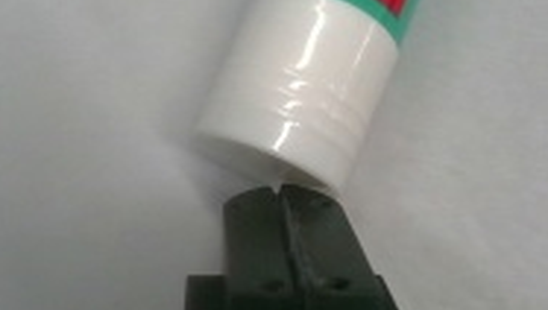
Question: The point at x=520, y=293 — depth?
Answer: 0.111 metres

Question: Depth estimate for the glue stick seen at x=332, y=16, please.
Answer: 0.106 metres

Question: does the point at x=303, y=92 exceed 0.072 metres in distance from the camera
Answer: yes

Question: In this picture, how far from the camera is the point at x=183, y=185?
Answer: 0.116 metres

